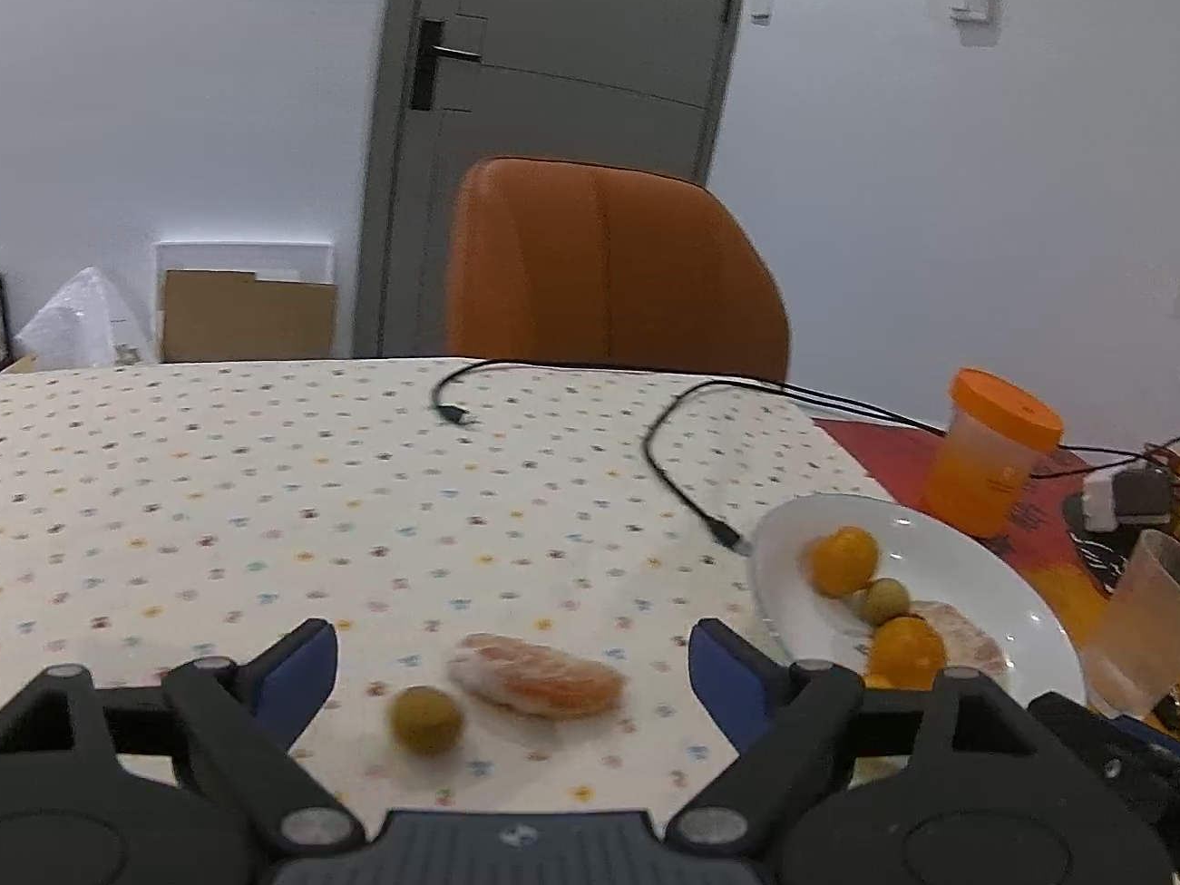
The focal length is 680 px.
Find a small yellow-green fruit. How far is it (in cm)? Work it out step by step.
Pixel: (424, 713)
Edges: (391, 709), (461, 732)
Apparent size = sqrt((461 - 391)^2 + (732 - 709)^2) = 74 px
True size ≈ 2.6 cm
Distance from the camera = focal length * true size / apparent size = 680 * 2.6 / 74 = 23.9 cm
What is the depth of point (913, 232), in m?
0.988
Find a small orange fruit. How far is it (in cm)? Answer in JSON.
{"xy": [843, 561], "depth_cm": 32.3}
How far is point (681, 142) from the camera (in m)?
1.600
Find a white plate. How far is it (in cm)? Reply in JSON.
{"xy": [939, 566], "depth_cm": 34.6}
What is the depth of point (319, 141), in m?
1.428
